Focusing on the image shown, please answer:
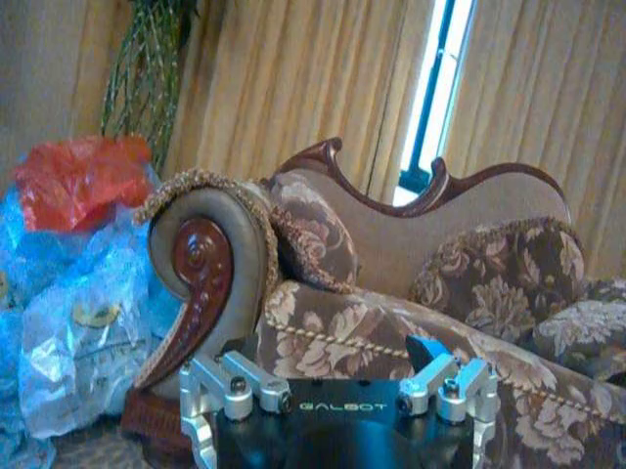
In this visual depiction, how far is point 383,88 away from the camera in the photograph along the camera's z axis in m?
2.154

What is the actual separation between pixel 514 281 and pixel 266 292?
3.819ft

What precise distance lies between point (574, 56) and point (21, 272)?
3161 millimetres

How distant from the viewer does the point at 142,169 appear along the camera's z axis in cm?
120.7

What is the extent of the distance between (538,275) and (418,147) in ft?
3.557

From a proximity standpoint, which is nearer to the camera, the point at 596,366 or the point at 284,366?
the point at 284,366

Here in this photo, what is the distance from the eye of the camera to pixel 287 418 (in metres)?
0.126

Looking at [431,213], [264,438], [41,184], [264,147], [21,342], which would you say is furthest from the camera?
[264,147]

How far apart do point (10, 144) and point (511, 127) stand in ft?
10.156

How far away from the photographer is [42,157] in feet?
3.601

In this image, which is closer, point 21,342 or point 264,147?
point 21,342

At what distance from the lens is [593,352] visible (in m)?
1.083

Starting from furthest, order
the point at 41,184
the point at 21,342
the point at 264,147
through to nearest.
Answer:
the point at 264,147 → the point at 41,184 → the point at 21,342

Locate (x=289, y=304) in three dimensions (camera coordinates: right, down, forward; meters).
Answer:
(-0.072, 0.125, 0.800)

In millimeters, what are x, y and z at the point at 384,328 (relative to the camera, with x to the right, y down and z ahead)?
(171, 172, 802)

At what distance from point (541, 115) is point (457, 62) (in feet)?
2.237

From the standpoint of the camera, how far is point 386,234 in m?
1.625

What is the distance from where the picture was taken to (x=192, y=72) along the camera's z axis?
2.091 metres

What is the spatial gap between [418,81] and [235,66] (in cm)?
125.5

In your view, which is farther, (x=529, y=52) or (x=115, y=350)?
(x=529, y=52)

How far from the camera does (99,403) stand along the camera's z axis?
2.548 ft

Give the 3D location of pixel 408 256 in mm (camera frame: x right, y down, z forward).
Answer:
(460, 67, 1596)

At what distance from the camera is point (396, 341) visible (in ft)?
2.591
